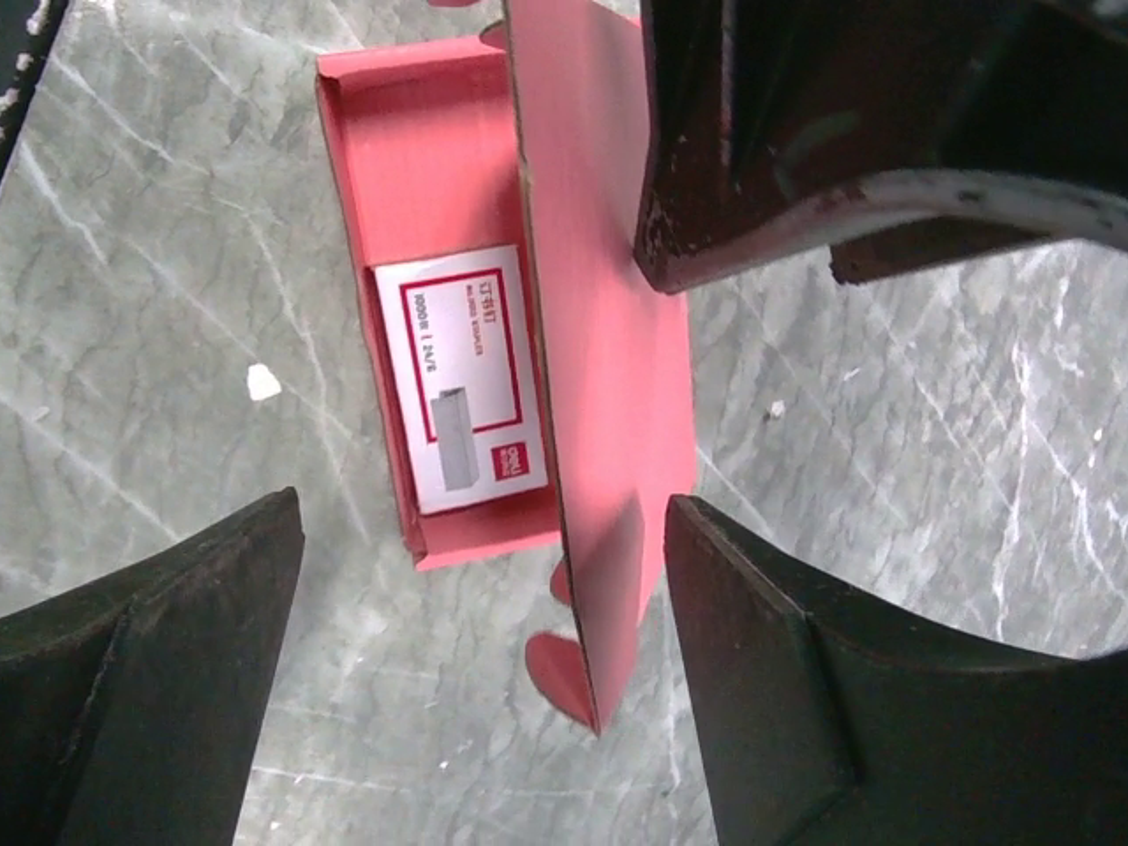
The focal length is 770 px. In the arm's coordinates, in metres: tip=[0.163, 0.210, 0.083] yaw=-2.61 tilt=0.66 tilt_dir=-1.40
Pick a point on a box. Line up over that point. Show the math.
Box: at (434, 136)
Going straight down, the gripper lands at: (425, 419)
Error right in the image ≈ 0.004 m
Error up in the image ≈ 0.076 m
Image right, in the arm's axes = (cos(yaw), sin(yaw)) = (cos(-2.61), sin(-2.61)) = (-0.862, -0.507)
Image up, in the arm's axes = (-sin(yaw), cos(yaw)) = (0.507, -0.862)
Move = error right * image right + error up * image up = 0.004 * (-0.862, -0.507) + 0.076 * (0.507, -0.862) = (0.035, -0.068) m
Goal = tip + move = (0.163, 0.210) + (0.035, -0.068) = (0.198, 0.142) m
Distance to move = sqrt(0.035^2 + (-0.068)^2) = 0.076 m
Lined up before the move (within 0.02 m)? 0.076 >= 0.02, so no
